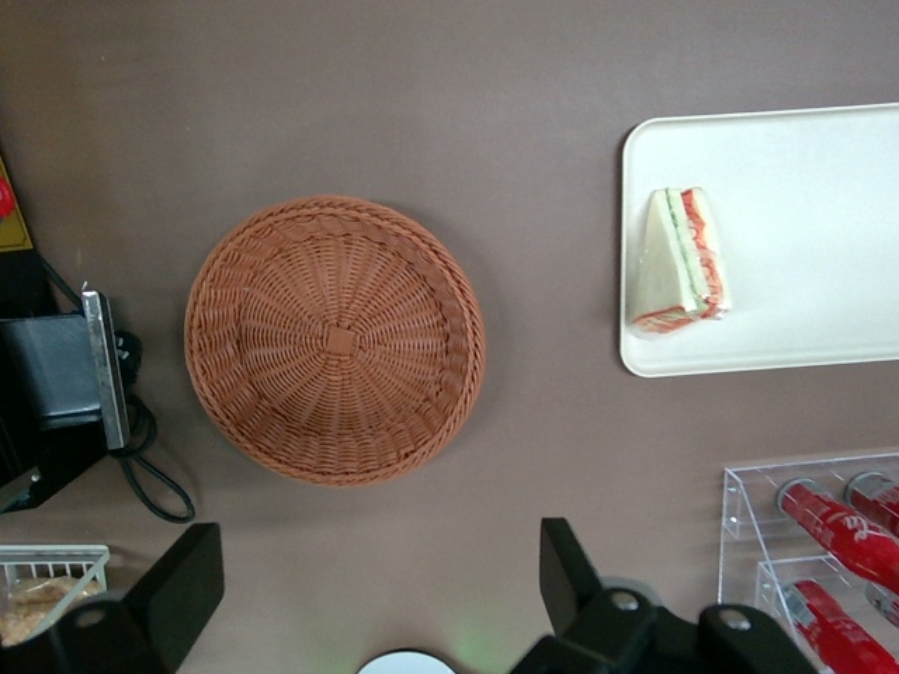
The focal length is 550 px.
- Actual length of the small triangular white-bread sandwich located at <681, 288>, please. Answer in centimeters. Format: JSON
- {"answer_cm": 14.2}
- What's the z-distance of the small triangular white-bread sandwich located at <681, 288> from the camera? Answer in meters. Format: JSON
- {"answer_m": 0.491}
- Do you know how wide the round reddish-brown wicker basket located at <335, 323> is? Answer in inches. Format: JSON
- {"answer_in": 11.3}
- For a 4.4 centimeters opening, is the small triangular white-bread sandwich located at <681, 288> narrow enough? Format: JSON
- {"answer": false}
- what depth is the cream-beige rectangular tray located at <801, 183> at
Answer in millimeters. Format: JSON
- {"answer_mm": 554}
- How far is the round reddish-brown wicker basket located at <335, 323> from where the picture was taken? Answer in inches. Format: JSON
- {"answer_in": 22.3}
